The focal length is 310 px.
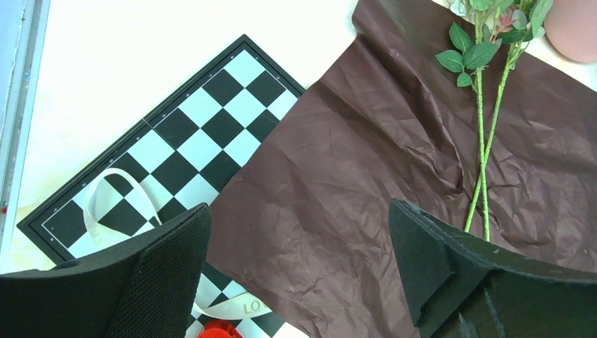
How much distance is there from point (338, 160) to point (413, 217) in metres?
0.238

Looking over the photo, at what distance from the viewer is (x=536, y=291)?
0.189 ft

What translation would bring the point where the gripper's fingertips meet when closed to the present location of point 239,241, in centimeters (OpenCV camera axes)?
(-6.8, 5.8, 17.3)

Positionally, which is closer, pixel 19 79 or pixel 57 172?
pixel 57 172

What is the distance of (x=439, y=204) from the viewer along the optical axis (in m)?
0.373

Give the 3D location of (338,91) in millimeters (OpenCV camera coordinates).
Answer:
(47, -101, 400)

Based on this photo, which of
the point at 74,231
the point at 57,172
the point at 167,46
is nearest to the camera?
the point at 74,231

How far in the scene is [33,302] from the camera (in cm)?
5.0

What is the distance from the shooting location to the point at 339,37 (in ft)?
1.367

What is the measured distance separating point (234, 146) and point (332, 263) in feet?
0.559

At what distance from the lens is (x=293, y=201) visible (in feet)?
1.114

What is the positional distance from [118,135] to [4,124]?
15.1 cm

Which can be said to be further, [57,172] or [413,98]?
[413,98]

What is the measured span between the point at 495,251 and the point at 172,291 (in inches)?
4.02

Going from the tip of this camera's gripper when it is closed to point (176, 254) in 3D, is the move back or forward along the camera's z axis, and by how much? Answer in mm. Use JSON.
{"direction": "back", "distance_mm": 44}

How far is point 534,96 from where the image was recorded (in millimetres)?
444

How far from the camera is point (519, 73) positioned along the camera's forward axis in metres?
0.449

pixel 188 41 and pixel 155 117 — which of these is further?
pixel 188 41

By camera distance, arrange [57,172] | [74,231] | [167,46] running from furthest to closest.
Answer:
[167,46]
[57,172]
[74,231]

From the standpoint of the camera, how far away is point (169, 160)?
332 mm

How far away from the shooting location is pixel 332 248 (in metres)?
0.335

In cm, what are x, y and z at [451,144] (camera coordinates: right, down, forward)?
(18.6, -3.1, 38.0)

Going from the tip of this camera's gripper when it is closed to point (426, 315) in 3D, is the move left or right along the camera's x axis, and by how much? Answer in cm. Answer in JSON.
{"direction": "right", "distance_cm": 4.4}

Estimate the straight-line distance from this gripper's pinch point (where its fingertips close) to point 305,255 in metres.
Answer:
0.194

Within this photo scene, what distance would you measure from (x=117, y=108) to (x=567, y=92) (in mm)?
621

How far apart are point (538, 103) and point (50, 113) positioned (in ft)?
2.104

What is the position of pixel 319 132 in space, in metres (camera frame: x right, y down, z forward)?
(0.019, -0.044, 0.359)
